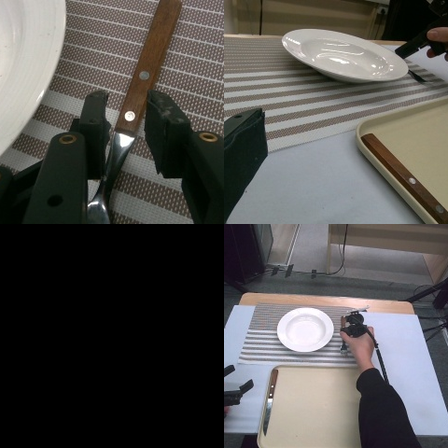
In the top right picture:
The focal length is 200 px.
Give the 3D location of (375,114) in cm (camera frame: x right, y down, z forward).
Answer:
(5.2, 0.3, 26.3)

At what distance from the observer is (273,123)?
8.21 inches

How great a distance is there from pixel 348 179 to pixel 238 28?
154.3 cm

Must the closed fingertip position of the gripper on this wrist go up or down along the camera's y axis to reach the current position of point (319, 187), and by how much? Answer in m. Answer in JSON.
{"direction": "down", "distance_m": 0.058}

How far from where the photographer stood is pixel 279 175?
0.162m

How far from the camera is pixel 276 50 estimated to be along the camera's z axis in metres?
0.374

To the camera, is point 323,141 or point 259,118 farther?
point 323,141

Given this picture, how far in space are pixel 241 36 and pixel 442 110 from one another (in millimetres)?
391

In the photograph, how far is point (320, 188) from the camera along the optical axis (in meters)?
0.161

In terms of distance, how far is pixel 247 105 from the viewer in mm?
225

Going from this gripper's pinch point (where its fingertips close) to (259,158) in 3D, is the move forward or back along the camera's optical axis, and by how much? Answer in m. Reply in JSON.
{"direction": "back", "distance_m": 0.024}

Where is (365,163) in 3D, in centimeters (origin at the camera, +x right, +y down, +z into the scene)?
(2.8, 4.9, 19.0)

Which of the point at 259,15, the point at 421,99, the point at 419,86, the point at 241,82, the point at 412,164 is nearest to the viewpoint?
the point at 412,164

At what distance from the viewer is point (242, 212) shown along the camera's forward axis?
135mm

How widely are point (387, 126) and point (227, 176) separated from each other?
20.1cm

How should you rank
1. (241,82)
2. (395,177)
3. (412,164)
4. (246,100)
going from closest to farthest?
(395,177)
(412,164)
(246,100)
(241,82)

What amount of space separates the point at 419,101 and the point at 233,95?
0.878 feet

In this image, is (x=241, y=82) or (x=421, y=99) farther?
(x=421, y=99)

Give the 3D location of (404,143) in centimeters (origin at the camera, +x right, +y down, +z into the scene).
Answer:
(7.7, 3.5, 22.4)

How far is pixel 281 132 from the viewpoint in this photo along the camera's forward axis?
20.0cm

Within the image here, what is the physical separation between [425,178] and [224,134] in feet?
0.589

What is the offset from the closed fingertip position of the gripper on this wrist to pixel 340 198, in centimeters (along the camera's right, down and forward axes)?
(-1.0, 6.5, 4.6)

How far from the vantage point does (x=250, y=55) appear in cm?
33.2

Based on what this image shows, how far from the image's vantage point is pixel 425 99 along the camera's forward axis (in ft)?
1.102

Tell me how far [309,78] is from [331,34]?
15.3 cm

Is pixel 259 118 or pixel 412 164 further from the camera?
pixel 412 164

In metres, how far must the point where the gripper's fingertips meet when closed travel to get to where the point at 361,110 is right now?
0.155
